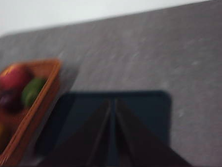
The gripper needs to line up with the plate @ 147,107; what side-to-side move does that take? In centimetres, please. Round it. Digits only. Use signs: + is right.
7
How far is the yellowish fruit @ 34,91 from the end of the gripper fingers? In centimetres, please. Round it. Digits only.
44
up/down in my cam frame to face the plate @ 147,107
down
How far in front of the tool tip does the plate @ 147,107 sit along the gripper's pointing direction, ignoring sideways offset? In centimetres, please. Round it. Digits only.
27
